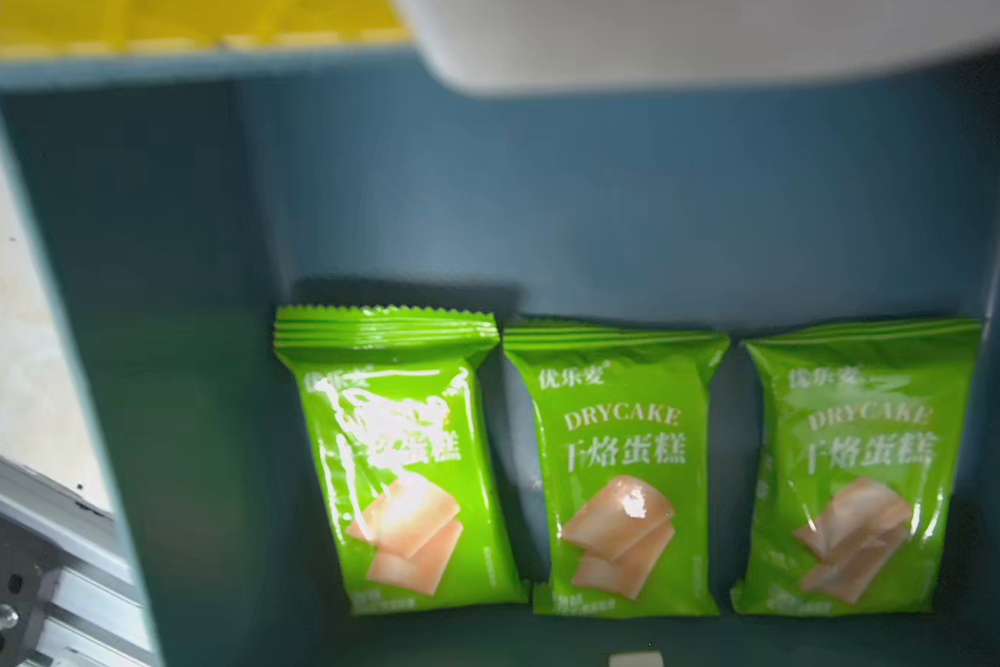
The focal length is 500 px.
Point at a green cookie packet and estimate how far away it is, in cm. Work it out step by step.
Location: (379, 364)
Edges: (382, 307), (416, 611)
Span in pixels = √((416 − 382)² + (611 − 307)²) = 306 px
Actual span ≈ 11.1 cm
Depth = focal length × actual span ÷ span in pixels = 500 × 11.1 ÷ 306 = 18.1 cm
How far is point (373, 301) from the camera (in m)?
0.187
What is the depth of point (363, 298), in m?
0.187
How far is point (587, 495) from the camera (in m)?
0.188
